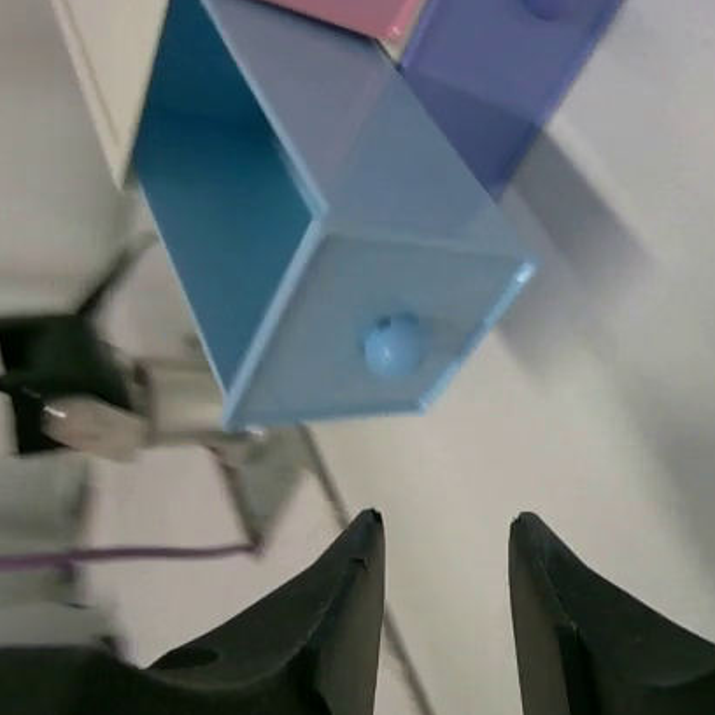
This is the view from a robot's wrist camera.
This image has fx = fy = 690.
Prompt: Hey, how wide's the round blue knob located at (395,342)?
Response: 0.7 in

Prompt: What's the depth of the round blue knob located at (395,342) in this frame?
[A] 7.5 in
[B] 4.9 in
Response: [A]

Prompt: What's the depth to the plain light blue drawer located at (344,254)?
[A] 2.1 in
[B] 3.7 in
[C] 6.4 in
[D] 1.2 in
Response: [C]

